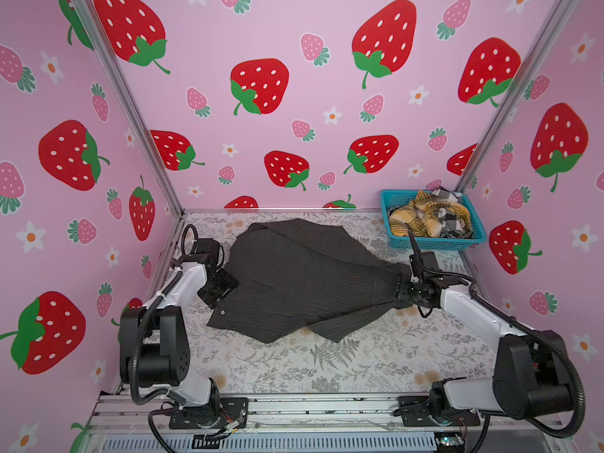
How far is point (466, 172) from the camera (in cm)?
110.4
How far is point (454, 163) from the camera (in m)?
1.085
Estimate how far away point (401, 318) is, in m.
0.929
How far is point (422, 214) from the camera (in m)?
1.085
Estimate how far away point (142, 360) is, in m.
0.461
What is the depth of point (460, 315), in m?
0.577
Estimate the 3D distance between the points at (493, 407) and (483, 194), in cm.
77.7
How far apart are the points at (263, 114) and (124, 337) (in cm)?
77.2
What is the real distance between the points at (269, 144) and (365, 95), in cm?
36.7
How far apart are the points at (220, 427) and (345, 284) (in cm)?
55.7
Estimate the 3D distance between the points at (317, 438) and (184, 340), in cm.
46.7
